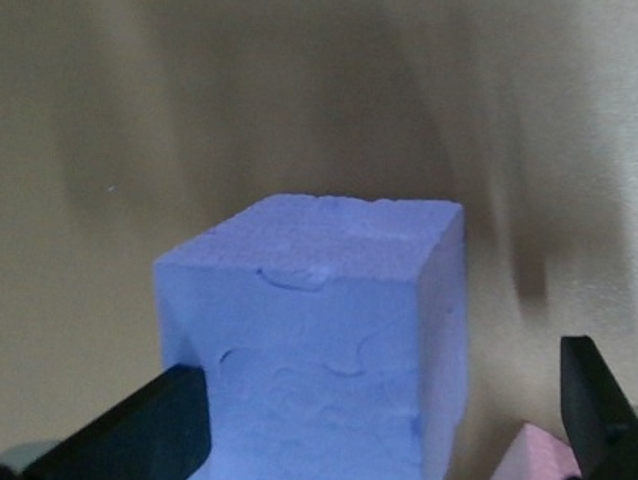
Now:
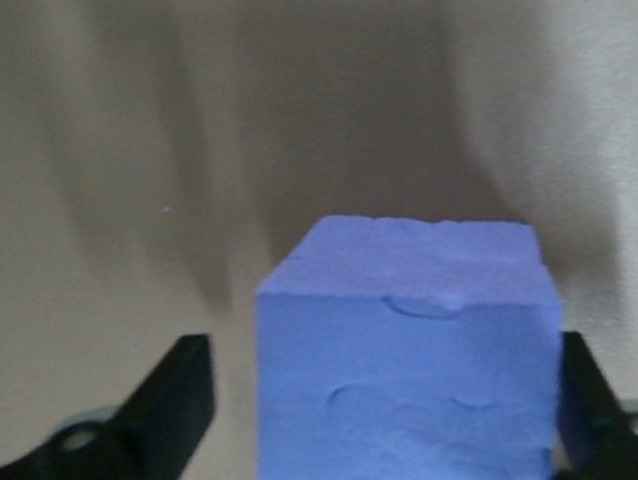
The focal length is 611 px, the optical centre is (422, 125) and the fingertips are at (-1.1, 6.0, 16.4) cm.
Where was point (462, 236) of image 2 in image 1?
[383, 214]
